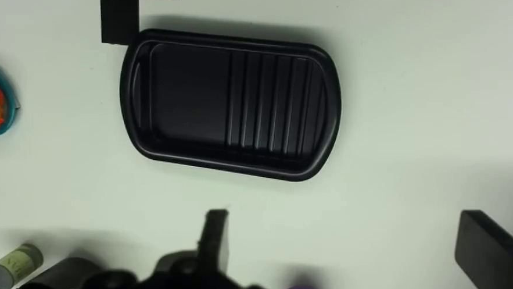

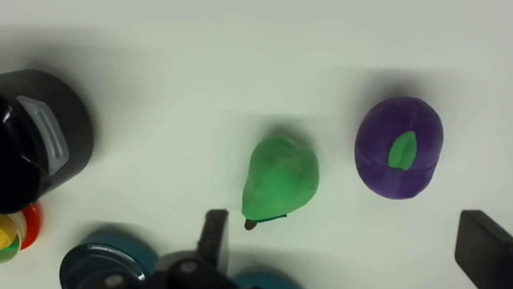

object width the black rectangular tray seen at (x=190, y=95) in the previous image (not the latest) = 6.0 in
